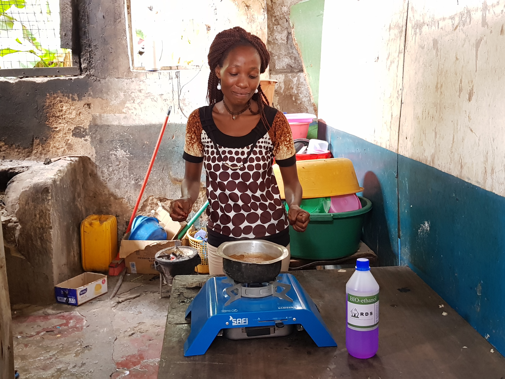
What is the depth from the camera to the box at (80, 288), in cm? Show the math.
Opposite edges: (56, 299), (106, 277)
Real size across the view: about 37.2 cm
Size in pixels = sqrt((106 - 56)^2 + (299 - 277)^2) = 55 px
Focal length: about 380 px
Depth = focal length * real size / size in pixels = 380 * 37.2 / 55 = 257.0 cm
